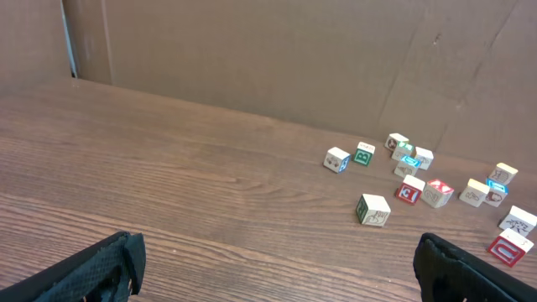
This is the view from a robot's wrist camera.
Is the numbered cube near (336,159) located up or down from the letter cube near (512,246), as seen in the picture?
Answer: Up.
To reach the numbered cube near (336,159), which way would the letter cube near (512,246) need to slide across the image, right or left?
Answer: Left.
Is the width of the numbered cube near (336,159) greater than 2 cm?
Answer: Yes.
